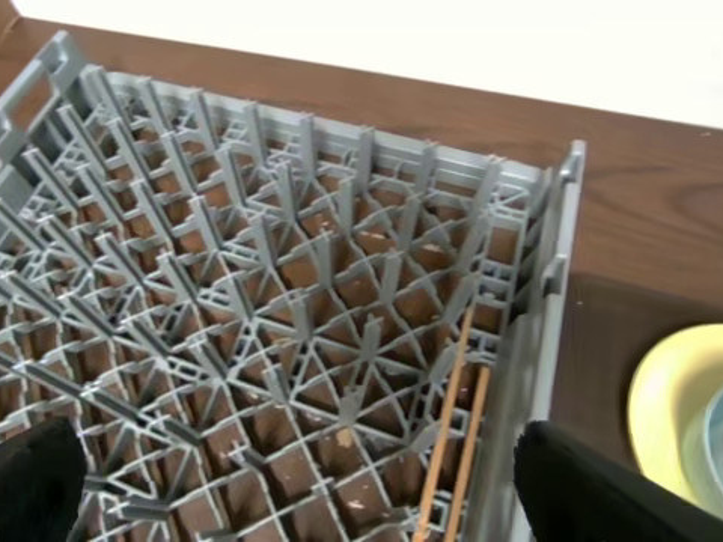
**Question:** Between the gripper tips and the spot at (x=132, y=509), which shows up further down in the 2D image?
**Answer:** the spot at (x=132, y=509)

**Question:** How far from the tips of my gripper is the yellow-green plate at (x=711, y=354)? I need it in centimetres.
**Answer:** 42.9 cm

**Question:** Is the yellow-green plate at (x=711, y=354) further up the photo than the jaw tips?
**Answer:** yes

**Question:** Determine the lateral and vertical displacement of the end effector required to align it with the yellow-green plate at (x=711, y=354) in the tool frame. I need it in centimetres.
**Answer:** 32.2 cm right / 15.2 cm down

